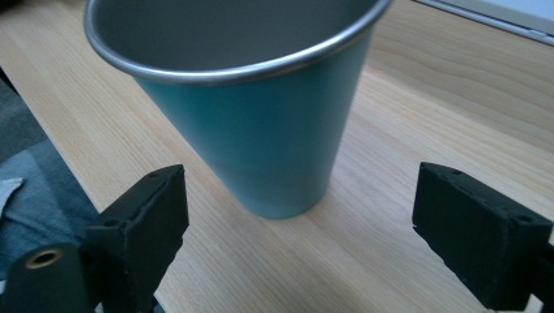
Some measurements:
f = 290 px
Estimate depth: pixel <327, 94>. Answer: Estimated at 79 millimeters.
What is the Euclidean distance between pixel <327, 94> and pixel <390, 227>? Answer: roughly 98 millimeters
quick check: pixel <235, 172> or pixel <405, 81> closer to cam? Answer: Pixel <235, 172> is the nearer one.
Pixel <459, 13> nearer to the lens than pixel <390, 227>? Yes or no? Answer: no
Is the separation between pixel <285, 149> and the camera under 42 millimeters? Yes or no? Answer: no
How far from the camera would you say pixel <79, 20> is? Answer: It's roughly 298 millimeters from the lens.
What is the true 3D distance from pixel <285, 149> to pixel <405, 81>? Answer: About 148 millimeters apart.
